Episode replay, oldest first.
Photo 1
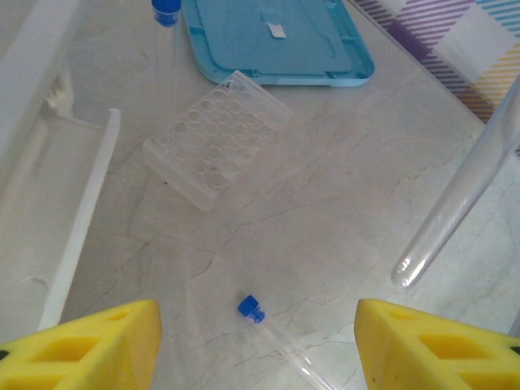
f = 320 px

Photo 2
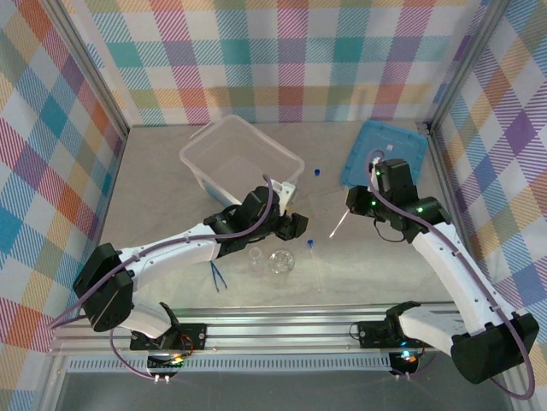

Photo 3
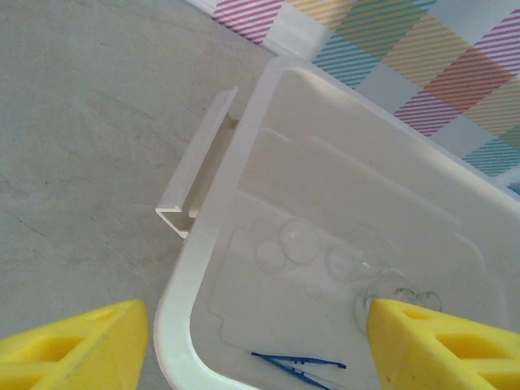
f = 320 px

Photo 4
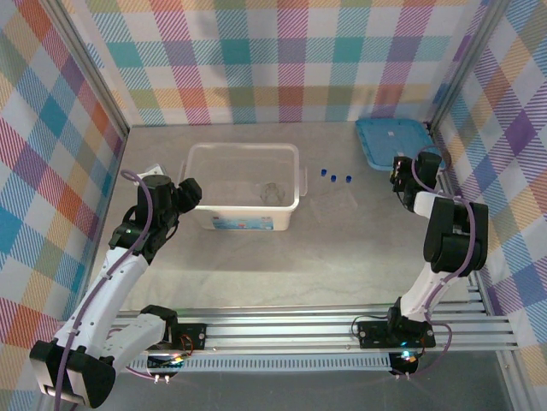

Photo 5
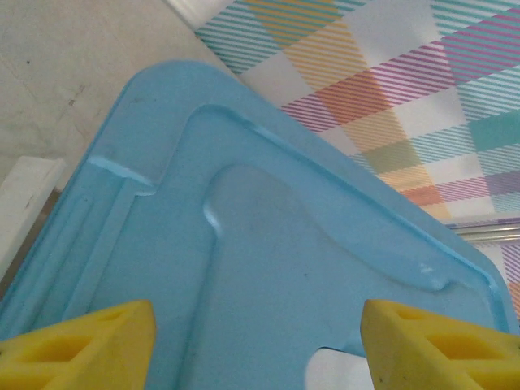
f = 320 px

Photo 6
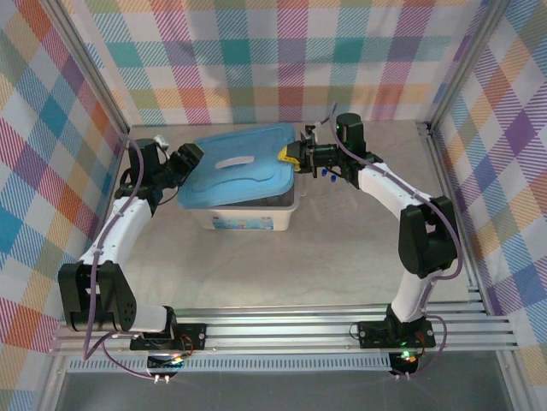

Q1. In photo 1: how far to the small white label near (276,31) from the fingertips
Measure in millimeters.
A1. 416 millimeters

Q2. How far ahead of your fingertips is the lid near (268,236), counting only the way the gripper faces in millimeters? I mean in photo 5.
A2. 64 millimeters

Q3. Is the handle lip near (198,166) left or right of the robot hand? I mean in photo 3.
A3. left

